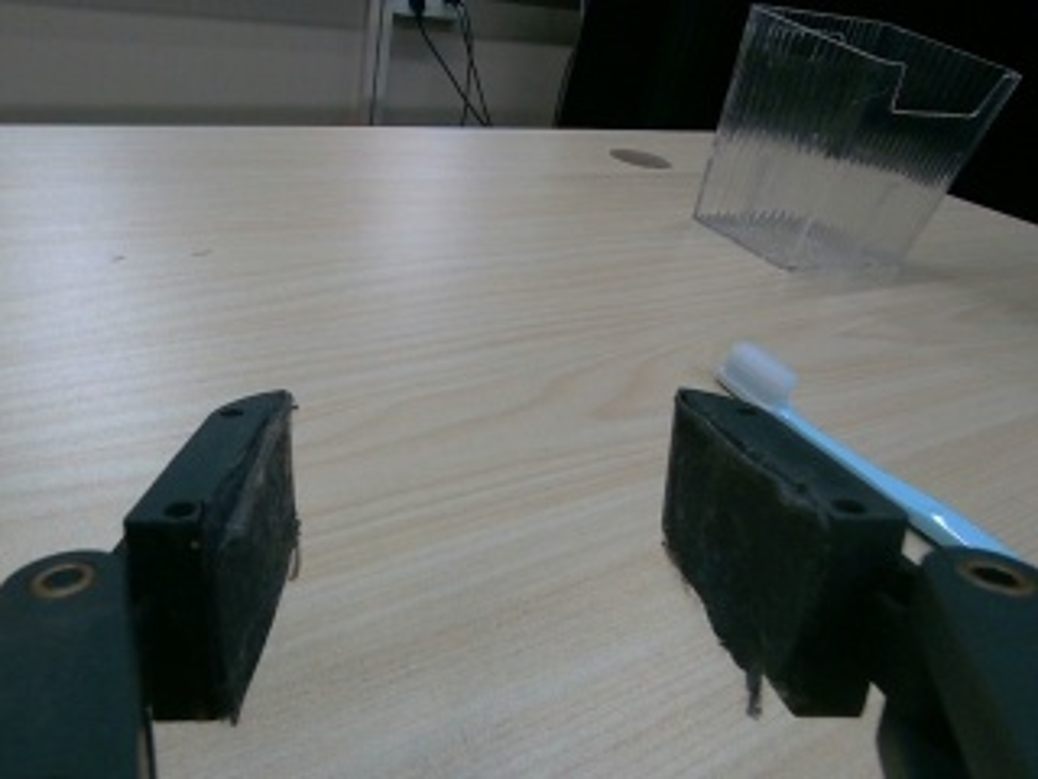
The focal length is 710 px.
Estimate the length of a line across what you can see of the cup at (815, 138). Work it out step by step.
True size ≈ 12.6 cm
Edges: (725, 108), (953, 184)
Apparent size = √((953 − 725)² + (184 − 108)²) = 240 px
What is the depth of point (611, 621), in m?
0.164
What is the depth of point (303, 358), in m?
0.238
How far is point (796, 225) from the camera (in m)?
0.365
